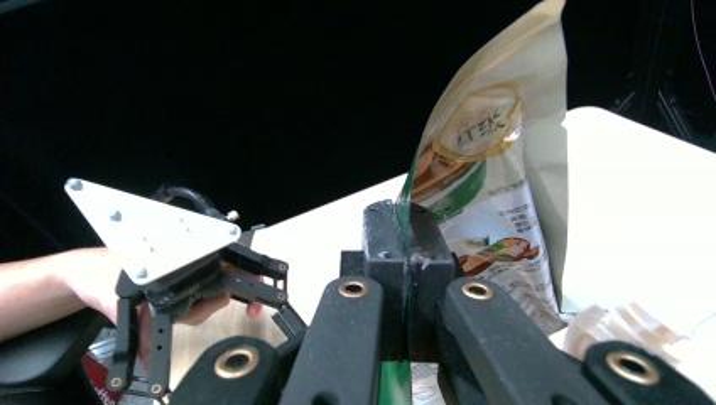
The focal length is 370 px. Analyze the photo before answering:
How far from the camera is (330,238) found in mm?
438

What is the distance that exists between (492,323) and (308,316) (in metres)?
0.318

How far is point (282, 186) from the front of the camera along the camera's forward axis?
1.130 m

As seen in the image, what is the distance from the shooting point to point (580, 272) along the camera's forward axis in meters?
0.316

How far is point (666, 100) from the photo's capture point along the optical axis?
117.6 cm

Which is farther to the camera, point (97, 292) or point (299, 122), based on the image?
point (299, 122)

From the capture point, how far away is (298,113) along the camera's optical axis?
1.018 meters

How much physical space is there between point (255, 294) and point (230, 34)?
2.649 ft

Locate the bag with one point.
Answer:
(490, 159)

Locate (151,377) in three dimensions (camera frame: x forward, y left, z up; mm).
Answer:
(224, 127, -108)

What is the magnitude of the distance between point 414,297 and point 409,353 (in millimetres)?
14

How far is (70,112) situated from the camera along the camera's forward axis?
90.8cm

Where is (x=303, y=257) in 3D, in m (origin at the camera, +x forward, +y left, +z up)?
(0.426, 0.063, -0.064)

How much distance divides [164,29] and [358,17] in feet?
1.516

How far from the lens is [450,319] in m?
0.068

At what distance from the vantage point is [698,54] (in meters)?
1.070

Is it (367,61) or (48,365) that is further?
(367,61)

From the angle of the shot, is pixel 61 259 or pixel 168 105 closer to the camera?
pixel 61 259
